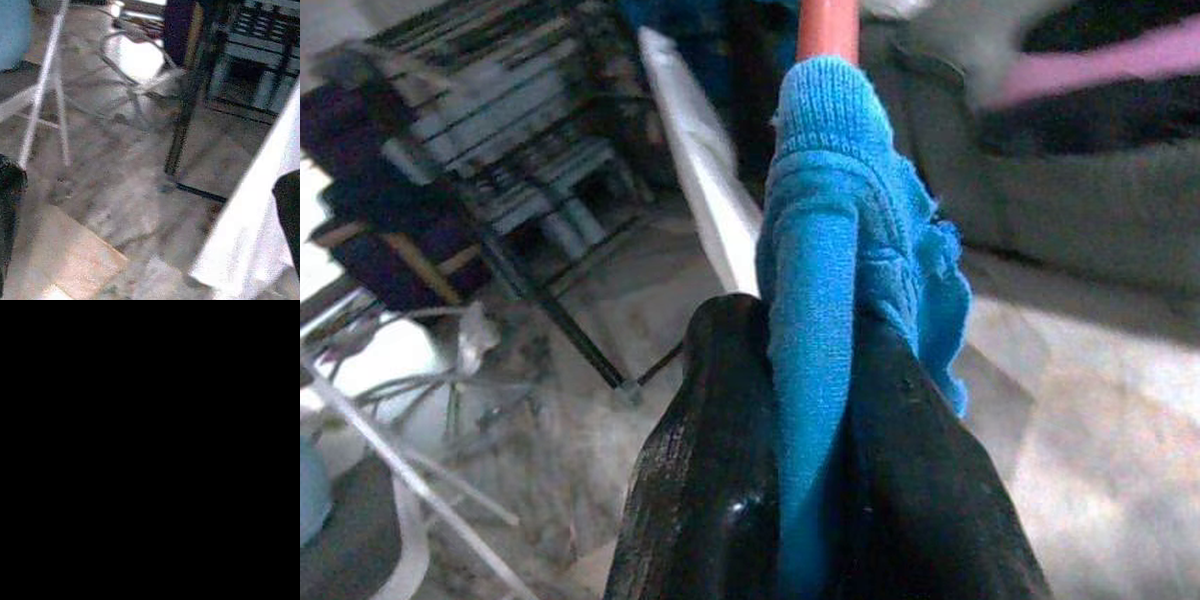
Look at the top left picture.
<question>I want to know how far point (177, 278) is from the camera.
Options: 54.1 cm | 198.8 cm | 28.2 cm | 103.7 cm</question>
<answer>103.7 cm</answer>
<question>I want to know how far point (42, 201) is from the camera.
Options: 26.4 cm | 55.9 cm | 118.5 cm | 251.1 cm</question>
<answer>118.5 cm</answer>
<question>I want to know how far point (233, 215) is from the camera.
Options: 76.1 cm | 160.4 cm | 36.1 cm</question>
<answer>76.1 cm</answer>
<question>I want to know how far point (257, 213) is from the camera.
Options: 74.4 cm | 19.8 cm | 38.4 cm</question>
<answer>74.4 cm</answer>
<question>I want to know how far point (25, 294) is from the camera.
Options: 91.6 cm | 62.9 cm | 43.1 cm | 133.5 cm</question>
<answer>91.6 cm</answer>
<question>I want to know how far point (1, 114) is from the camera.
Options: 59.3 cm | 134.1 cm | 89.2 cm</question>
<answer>89.2 cm</answer>
